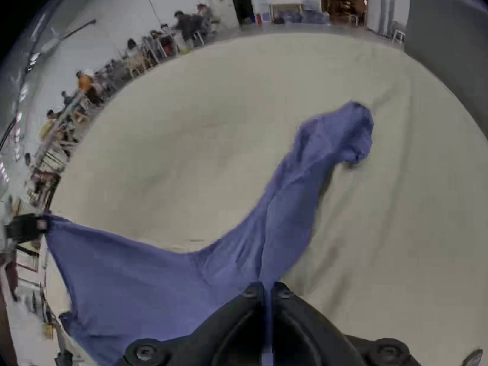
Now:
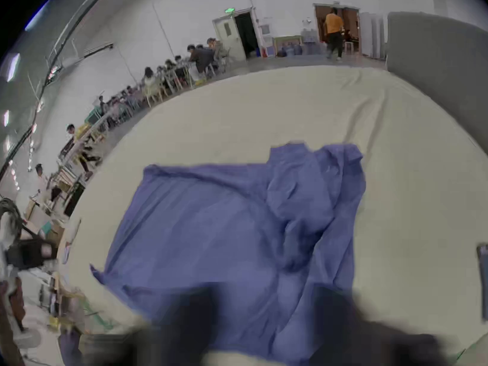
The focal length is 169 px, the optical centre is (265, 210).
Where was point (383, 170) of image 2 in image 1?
[391, 272]
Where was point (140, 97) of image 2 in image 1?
[123, 70]
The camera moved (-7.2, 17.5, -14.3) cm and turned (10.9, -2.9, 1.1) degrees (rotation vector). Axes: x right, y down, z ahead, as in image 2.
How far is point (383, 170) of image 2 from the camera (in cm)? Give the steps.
In image 1: (391, 272)
Lens distortion: too large to triangulate
Estimated depth ≈ 27.3 cm
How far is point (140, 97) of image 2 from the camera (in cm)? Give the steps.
In image 1: (123, 70)
Lens distortion: too large to triangulate
Estimated depth ≈ 392.8 cm
